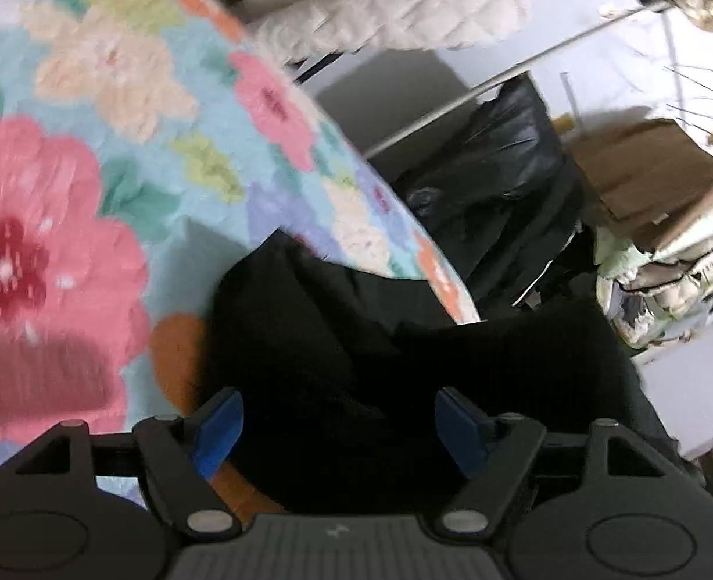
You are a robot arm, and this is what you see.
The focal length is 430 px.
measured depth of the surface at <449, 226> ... 110.2 cm.
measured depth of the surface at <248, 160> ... 32.6 cm.
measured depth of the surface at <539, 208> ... 110.1 cm.
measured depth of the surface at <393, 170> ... 110.0 cm.
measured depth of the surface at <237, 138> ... 32.6 cm.
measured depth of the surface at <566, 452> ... 8.6 cm.
